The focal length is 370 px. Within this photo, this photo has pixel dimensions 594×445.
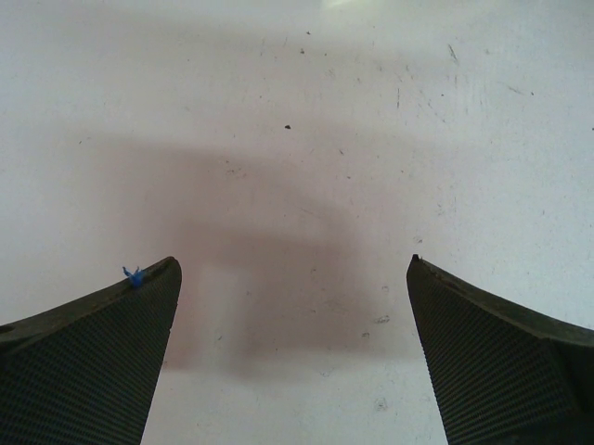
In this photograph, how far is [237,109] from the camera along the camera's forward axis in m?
0.21

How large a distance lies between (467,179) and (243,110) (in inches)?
5.39

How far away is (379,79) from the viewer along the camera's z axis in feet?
0.76

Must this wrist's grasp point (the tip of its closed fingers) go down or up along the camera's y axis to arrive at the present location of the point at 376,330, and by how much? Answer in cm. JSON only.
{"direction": "down", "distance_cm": 3.5}

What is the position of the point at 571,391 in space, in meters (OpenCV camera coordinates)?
(0.047, 0.029, 0.062)

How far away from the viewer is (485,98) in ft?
0.76

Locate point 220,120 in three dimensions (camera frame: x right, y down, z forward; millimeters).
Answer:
(-45, -59, 212)

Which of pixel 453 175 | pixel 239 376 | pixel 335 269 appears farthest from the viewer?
pixel 453 175

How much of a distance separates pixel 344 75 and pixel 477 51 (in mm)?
97

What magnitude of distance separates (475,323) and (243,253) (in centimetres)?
11.9

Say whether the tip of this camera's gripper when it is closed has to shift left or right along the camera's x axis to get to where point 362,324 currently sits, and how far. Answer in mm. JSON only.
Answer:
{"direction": "right", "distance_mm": 34}

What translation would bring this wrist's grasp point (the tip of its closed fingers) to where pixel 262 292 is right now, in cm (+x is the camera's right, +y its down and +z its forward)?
(-1.6, 1.7, 3.2)

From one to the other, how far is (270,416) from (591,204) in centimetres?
21.5

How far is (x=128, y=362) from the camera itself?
0.344 feet

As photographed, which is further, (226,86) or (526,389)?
(226,86)

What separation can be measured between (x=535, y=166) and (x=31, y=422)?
255mm

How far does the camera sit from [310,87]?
22.4cm

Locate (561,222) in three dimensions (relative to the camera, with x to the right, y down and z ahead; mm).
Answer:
(151, 0, 207)

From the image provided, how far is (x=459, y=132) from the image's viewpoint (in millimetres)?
222

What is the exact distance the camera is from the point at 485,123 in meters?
0.23

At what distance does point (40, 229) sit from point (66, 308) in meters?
0.11

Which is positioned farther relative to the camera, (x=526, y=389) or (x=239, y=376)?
(x=239, y=376)

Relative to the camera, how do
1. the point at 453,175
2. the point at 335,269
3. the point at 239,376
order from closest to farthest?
1. the point at 239,376
2. the point at 335,269
3. the point at 453,175

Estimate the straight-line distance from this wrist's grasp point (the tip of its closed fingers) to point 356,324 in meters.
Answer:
0.05

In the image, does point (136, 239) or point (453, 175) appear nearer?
point (136, 239)

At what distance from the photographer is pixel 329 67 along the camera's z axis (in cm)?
23.1

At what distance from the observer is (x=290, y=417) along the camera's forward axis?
0.16 meters
